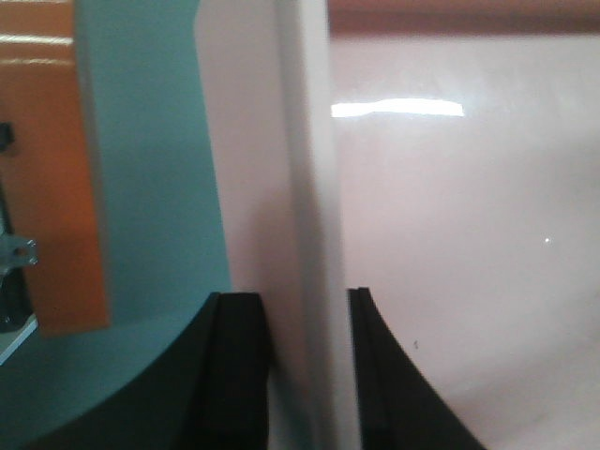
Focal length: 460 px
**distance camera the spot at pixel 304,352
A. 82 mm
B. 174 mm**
A

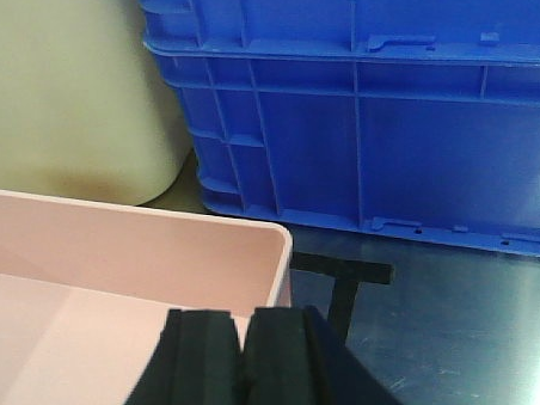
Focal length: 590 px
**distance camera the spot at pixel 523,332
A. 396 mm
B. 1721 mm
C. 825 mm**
A

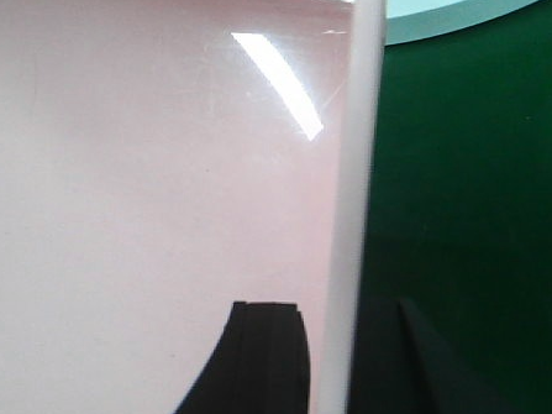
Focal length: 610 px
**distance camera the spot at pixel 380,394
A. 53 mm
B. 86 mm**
B

